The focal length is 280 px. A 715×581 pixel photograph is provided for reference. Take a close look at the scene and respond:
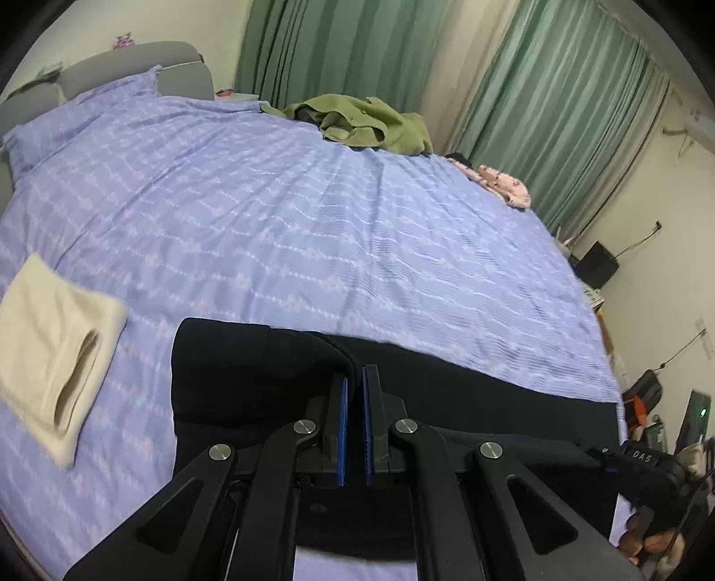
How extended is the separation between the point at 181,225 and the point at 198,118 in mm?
559

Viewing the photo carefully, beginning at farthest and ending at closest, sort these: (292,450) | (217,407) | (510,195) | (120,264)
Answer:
(510,195) > (120,264) > (217,407) > (292,450)

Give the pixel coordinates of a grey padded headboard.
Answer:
[133, 71]

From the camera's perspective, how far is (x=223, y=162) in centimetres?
58.4

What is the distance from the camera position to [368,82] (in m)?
1.458

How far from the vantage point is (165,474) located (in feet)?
0.673

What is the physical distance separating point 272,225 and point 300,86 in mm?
1773

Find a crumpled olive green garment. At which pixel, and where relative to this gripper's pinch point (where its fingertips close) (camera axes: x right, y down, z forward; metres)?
(371, 120), offset (0.068, -0.743, 0.772)

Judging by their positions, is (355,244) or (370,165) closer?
(355,244)

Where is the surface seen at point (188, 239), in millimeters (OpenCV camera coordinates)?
(-280, -108, 397)

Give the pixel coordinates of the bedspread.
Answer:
(290, 223)

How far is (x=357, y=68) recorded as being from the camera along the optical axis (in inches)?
54.52

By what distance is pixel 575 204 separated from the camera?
1712 mm

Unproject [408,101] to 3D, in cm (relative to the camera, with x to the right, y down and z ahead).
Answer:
(38.0, -139.5, 151.1)

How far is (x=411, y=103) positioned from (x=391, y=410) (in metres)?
2.044

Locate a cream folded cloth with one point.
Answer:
(53, 358)

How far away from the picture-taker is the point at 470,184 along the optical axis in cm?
99.4

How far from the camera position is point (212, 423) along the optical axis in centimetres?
13.9

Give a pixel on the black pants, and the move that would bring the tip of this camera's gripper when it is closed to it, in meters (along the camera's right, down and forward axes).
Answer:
(250,371), offset (-0.058, 0.004, 0.015)

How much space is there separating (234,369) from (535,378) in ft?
1.681

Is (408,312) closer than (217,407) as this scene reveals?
No

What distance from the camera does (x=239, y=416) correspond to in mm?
139
